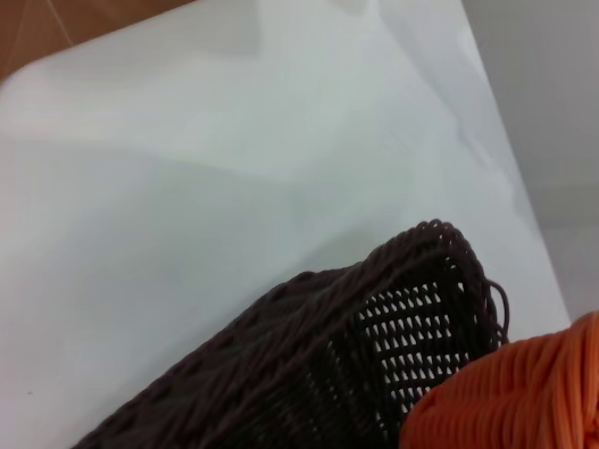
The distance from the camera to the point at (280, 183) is 397 mm.
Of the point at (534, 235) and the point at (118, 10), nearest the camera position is the point at (534, 235).
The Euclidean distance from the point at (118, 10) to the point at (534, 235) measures 863 mm.
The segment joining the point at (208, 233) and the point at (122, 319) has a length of 64 mm.
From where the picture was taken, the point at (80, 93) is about 314 mm away.
